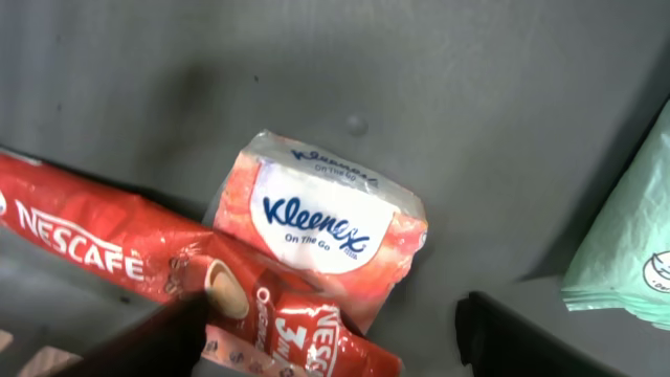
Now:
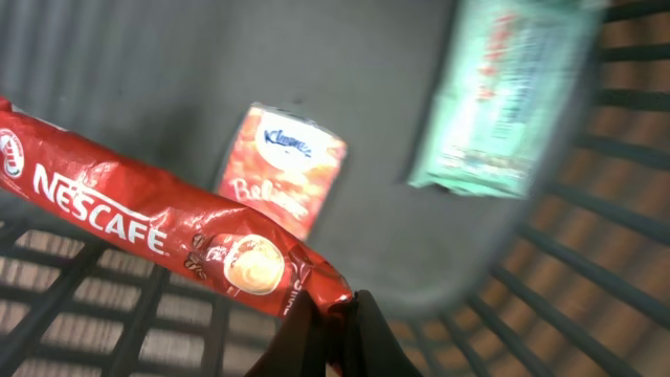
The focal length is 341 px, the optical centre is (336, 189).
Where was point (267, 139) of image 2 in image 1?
[270, 215]
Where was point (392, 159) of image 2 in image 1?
[512, 239]
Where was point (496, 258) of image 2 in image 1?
out of view
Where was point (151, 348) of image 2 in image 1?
out of view
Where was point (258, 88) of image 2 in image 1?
[270, 106]
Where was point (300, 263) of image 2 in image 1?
moved
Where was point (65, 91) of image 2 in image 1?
out of view
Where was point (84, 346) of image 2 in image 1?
out of view
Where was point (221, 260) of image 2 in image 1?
moved
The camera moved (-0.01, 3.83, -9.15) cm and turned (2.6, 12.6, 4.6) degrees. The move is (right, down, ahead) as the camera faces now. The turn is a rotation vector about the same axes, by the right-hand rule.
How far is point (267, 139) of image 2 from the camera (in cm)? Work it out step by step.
Match in image 1: (270, 215)
Lens distortion: small
With the camera's turn undone = (270, 215) rotated by (-2.6, -12.6, -4.6) degrees = (190, 242)
Parallax in y = 242 - 139 = 103 px
Pixels from centre = 242 - 189 = 53 px
Depth = (focal length * move down - pixels from centre * move ahead) / parallax = (341 * 3.83 - 53 * (-9.15)) / 103 = (1306.03 - (-484.95)) / 103 = 1790.98 / 103 = 17.4 cm
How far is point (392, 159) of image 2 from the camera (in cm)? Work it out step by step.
Match in image 1: (512, 239)
Lens distortion: small
With the camera's turn undone = (512, 239) rotated by (-2.6, -12.6, -4.6) degrees = (430, 240)
Parallax in y = 240 - 159 = 81 px
Pixels from centre = 240 - 189 = 51 px
Depth = (focal length * move down - pixels from centre * move ahead) / parallax = (341 * 3.83 - 51 * (-9.15)) / 81 = (1306.03 - (-466.65)) / 81 = 1772.68 / 81 = 21.9 cm
